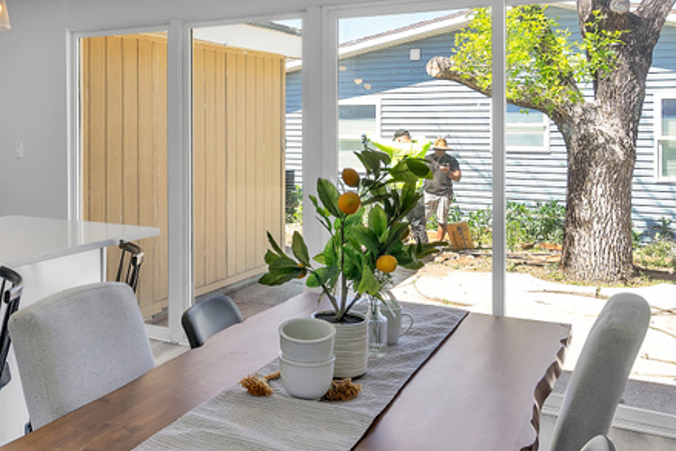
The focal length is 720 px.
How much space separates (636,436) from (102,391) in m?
2.73

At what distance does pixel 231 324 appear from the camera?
8.04 feet

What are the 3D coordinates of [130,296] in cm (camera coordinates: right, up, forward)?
(-55, -18, 186)

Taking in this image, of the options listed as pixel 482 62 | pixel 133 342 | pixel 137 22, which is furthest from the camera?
pixel 137 22

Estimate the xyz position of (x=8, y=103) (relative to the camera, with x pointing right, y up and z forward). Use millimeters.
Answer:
(-2376, 870, 4841)

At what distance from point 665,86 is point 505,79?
0.68m

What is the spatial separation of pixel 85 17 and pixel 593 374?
4.01 m

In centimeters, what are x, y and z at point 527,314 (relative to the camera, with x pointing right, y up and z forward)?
(89, -41, 379)

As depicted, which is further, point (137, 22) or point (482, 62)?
point (137, 22)

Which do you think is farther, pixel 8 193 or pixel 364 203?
pixel 8 193

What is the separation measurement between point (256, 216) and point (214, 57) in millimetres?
1035

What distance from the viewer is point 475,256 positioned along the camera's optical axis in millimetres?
3881

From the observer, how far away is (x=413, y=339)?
2.16 meters

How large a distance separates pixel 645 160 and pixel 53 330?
2896 millimetres

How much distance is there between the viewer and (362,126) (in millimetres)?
4054

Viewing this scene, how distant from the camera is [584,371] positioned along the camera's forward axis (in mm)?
1711

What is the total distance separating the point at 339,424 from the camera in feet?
4.94

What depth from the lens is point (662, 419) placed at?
365cm

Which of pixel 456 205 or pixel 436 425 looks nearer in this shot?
pixel 436 425

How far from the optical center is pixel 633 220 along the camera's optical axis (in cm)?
365

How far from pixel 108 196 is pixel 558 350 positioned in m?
3.36

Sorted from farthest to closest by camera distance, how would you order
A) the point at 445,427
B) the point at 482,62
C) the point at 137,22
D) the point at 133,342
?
the point at 137,22 > the point at 482,62 > the point at 133,342 > the point at 445,427

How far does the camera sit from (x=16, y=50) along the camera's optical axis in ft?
15.6
